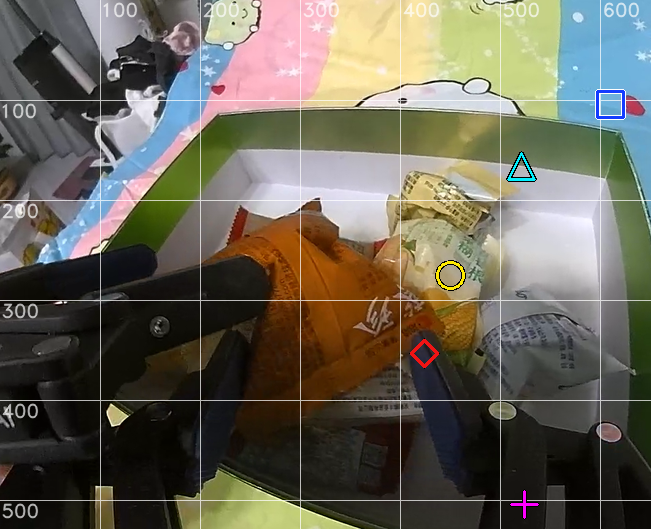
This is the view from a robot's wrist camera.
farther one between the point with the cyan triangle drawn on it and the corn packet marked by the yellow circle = the point with the cyan triangle drawn on it
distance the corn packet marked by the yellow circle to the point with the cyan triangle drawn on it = 10.0 cm
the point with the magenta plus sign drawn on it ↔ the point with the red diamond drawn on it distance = 5.8 cm
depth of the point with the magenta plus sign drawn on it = 5.0 cm
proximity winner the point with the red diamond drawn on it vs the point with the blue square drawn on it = the point with the red diamond drawn on it
